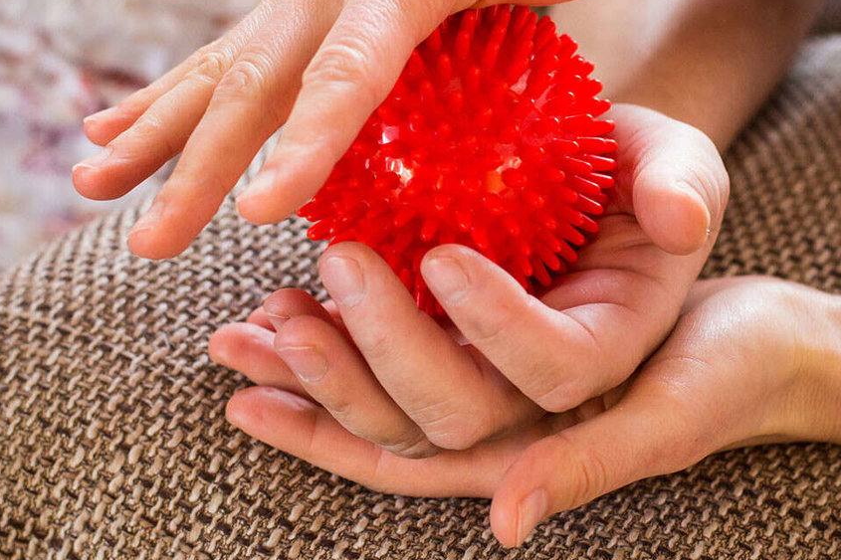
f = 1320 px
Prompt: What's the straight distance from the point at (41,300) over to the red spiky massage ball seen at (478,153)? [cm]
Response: My estimate is 19.0cm.

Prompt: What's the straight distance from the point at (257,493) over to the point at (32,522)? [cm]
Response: My estimate is 7.3cm.

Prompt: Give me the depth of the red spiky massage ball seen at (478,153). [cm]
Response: The red spiky massage ball seen at (478,153) sits about 34.5cm away.

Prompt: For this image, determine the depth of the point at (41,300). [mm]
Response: Depth: 456mm.

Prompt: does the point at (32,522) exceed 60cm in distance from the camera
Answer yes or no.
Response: no

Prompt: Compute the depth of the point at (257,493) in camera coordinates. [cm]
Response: Maybe 41.6cm.

